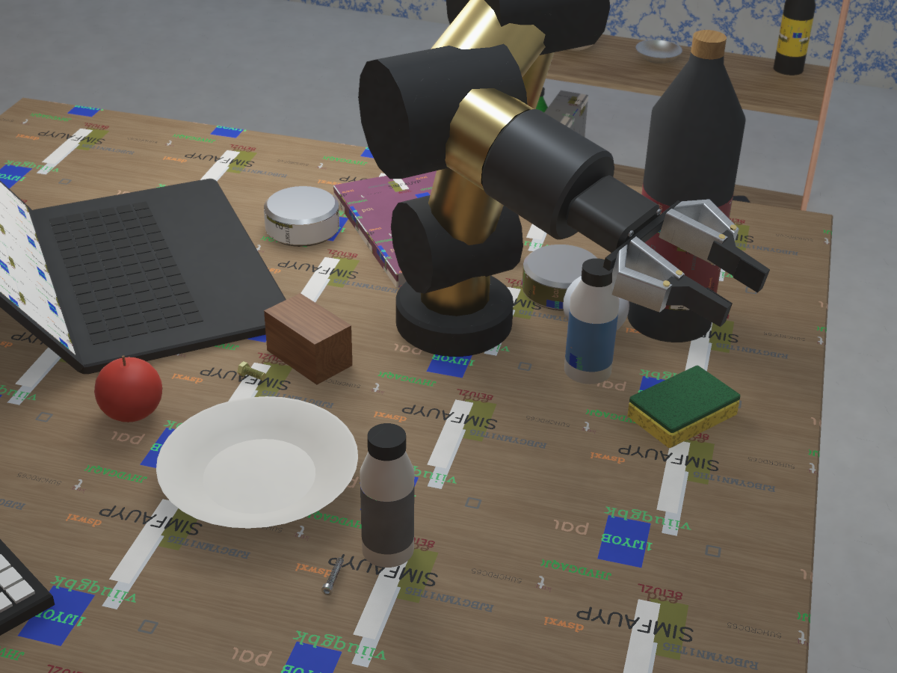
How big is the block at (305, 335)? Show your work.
Actual size ≈ 9.9 cm
Edges: (267, 309), (350, 366)
Size in pixels = sqrt((350 - 267)^2 + (366 - 309)^2) = 101 px
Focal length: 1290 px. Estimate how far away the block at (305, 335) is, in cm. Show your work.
Depth = focal length * actual size / size in pixels = 1290 * 9.9 / 101 = 126.4 cm
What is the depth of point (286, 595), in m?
1.020
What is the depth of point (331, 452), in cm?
114.4
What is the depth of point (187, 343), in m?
1.276
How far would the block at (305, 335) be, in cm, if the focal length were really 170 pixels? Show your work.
Depth = focal length * actual size / size in pixels = 170 * 9.9 / 101 = 16.7 cm
